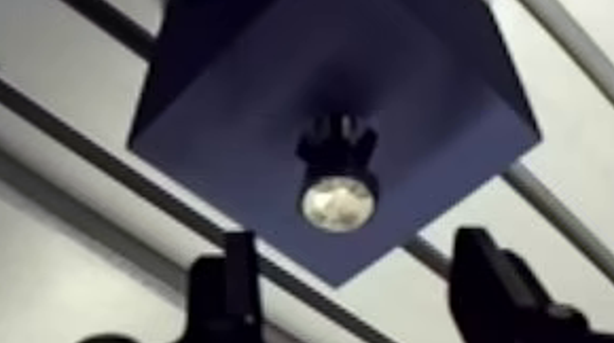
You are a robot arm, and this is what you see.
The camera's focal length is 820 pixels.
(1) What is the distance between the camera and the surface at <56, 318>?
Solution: 33 cm
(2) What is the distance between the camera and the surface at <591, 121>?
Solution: 28 cm
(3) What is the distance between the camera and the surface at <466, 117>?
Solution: 19 cm
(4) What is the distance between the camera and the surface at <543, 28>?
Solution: 26 cm
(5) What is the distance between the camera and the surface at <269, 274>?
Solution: 33 cm
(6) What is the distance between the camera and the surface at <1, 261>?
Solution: 31 cm
